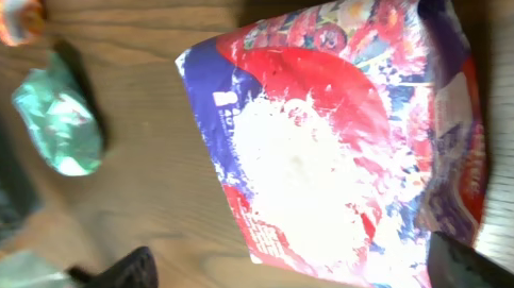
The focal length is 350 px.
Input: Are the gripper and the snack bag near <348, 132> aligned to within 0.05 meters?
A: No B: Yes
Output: B
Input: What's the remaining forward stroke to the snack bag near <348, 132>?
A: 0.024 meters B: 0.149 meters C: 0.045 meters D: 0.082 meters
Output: C
